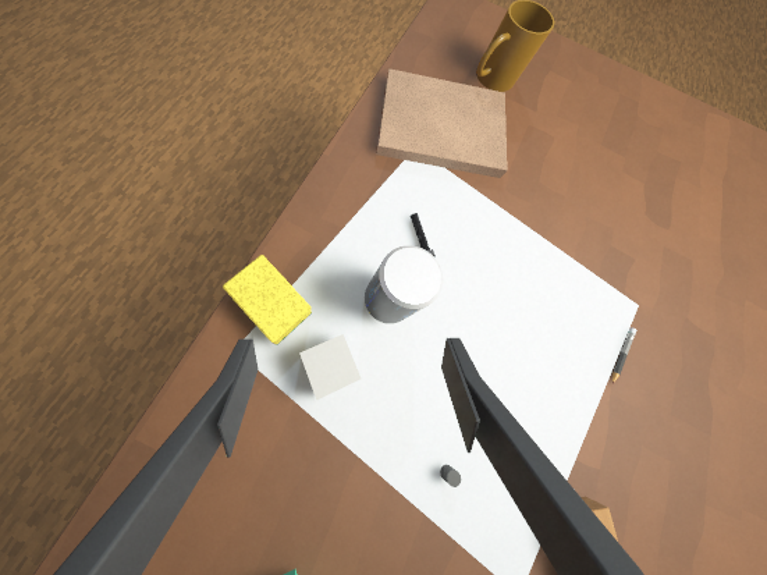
<question>Hey, is the bolt at (421,234) within 80 cm of your fingertips right now?
A. Yes B. No</question>
<answer>A. Yes</answer>
<question>Looking through the wrist camera, do I go up or down to face the cube at (330,366) head-on?
A. up B. down</question>
<answer>B. down</answer>
<question>Can you confirm the jaws are lined up with the can at (402,284) to within 4 cm?
A. Yes B. No</question>
<answer>B. No</answer>
<question>From the tips of the fingers, how far forward along the approach axis is the cube at (330,366)?
A. 4 cm B. 14 cm C. 7 cm D. 28 cm</question>
<answer>B. 14 cm</answer>
<question>how far sideways is pixel (333,496) from the tool tip
A. right: 2 cm B. left: 2 cm</question>
<answer>B. left: 2 cm</answer>
<question>How far are the tips of the gripper jaws from the sponge at (267,300)?
A. 14 cm B. 25 cm C. 43 cm</question>
<answer>B. 25 cm</answer>
<question>Would moving the gripper 7 cm in its pointing direction leave it still before the can at (402,284)?
A. No B. Yes</question>
<answer>B. Yes</answer>
<question>TCP to the cap at (450,475), side/vertical/depth components?
A. right: 10 cm; down: 27 cm; forward: 8 cm B. right: 10 cm; up: 27 cm; forward: 8 cm C. left: 10 cm; up: 27 cm; forward: 8 cm D. left: 10 cm; down: 27 cm; forward: 8 cm</question>
<answer>A. right: 10 cm; down: 27 cm; forward: 8 cm</answer>
